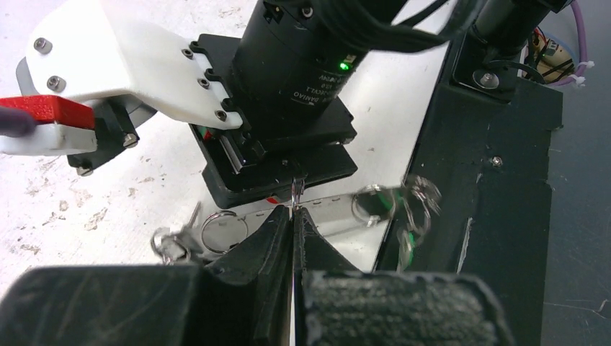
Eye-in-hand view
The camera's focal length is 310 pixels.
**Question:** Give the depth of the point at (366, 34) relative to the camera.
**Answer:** Approximately 12.8 centimeters.

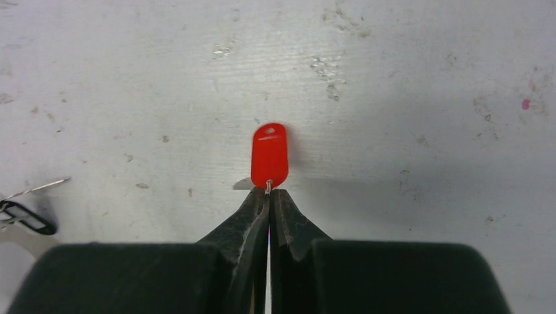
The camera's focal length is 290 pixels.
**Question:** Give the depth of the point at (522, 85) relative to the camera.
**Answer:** Approximately 15.1 centimeters.

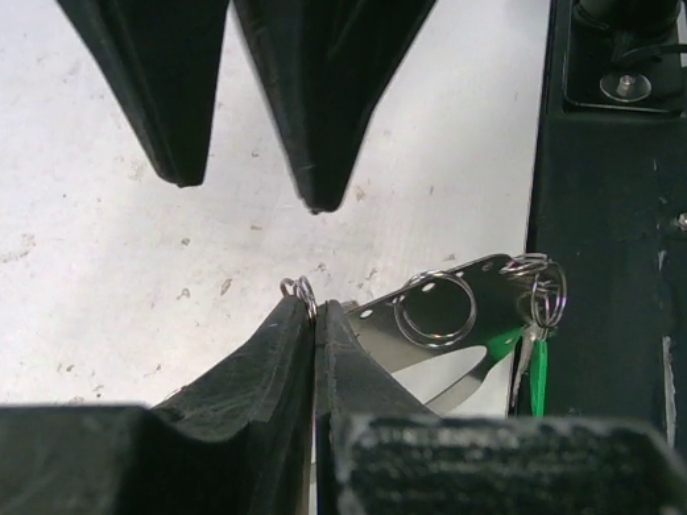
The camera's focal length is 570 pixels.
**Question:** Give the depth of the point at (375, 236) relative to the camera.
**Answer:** Approximately 32.7 centimeters.

